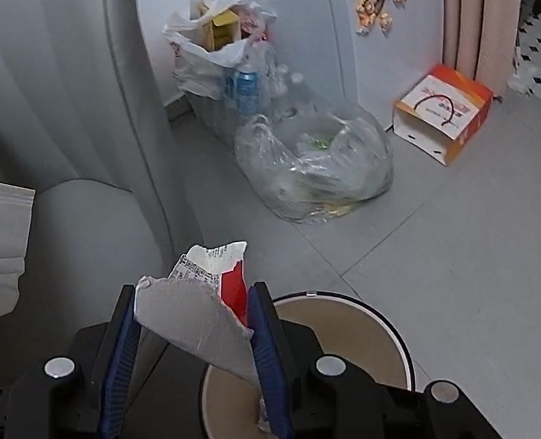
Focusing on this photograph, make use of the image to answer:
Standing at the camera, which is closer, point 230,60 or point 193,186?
point 230,60

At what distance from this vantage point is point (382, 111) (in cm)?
102.6

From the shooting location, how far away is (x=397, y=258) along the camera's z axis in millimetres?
909

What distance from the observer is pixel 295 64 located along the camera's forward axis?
1023 mm

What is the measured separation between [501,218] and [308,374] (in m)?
1.018

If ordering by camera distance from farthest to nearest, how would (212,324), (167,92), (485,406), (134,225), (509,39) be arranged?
(167,92) > (509,39) > (485,406) > (134,225) > (212,324)

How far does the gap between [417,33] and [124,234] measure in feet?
2.952

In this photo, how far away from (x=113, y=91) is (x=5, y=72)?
34.1 cm

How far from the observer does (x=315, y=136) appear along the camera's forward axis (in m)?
0.902

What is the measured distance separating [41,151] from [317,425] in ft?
2.181

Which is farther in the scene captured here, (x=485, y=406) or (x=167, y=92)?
(x=167, y=92)

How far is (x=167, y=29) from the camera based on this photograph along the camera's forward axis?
102.2 centimetres

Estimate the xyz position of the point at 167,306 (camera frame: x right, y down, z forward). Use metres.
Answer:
(-0.029, 0.025, 0.107)

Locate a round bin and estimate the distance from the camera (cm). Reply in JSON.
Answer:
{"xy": [396, 343], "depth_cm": 40.9}

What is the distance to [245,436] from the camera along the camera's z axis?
0.491 m

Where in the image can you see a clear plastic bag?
[313, 164]

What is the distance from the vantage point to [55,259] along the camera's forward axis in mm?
532

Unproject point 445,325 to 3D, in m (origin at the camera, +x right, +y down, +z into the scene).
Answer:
(0.400, 0.237, 0.796)

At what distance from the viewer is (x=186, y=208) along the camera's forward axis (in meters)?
0.437
